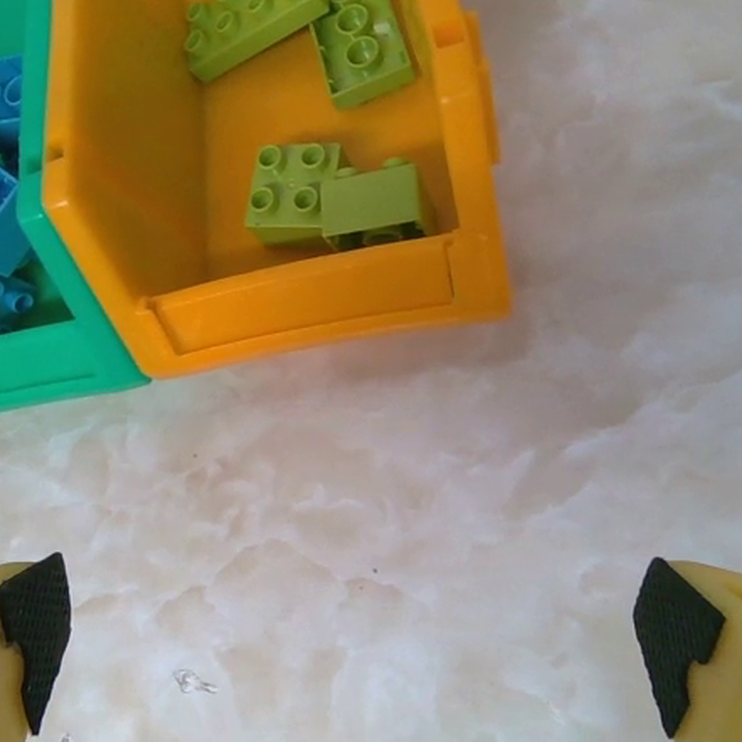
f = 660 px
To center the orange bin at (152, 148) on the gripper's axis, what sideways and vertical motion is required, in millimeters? The in-plane displacement from the gripper axis to the orange bin at (152, 148) amounts to 66 millimeters to the left and 35 millimeters up.
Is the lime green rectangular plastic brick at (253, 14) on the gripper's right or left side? The lime green rectangular plastic brick at (253, 14)? left.
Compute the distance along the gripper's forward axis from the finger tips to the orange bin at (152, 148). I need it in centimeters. 16.5 centimeters more.
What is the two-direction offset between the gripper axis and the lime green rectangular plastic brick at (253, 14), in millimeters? Go 34 millimeters to the left and 77 millimeters up.
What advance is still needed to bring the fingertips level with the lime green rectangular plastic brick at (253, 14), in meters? That'd be 0.209 meters.
